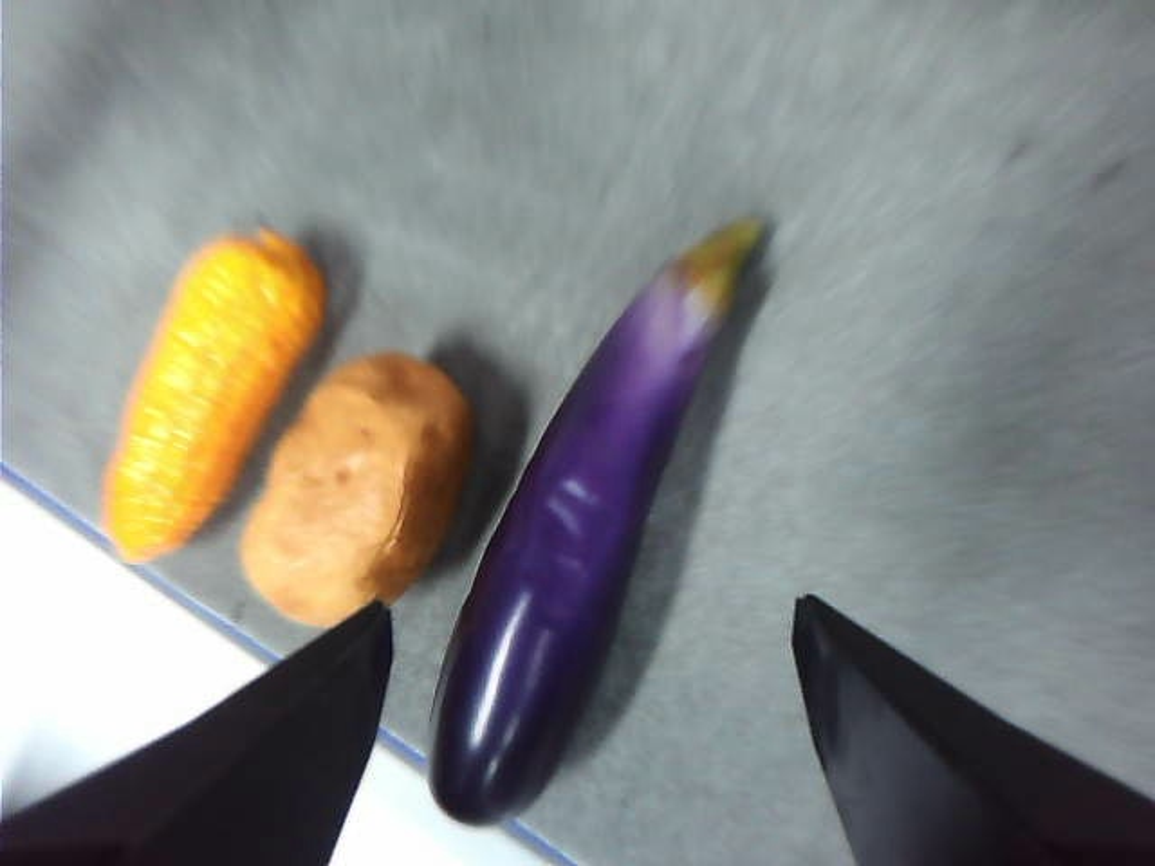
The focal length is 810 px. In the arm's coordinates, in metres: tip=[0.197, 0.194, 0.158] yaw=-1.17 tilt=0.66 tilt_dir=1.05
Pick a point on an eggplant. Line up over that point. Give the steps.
Eggplant: pixel (569, 543)
Going straight down, the gripper lands at: (787, 587)
Offset right in the image ≈ -0.051 m
Offset up in the image ≈ 0.012 m
Image right, in the arm's axes = (cos(yaw), sin(yaw)) = (cos(-1.17), sin(-1.17)) = (0.390, -0.921)
Image up, in the arm's axes = (-sin(yaw), cos(yaw)) = (0.921, 0.390)
Move = offset right * image right + offset up * image up = -0.051 * (0.390, -0.921) + 0.012 * (0.921, 0.390) = (-0.009, 0.052) m
Goal = tip + move = (0.197, 0.194) + (-0.009, 0.052) = (0.188, 0.246) m
Length of the move = sqrt((-0.009)^2 + 0.052^2) = 0.053 m
Already lined up (within 0.02 m)? 0.053 >= 0.02, so no
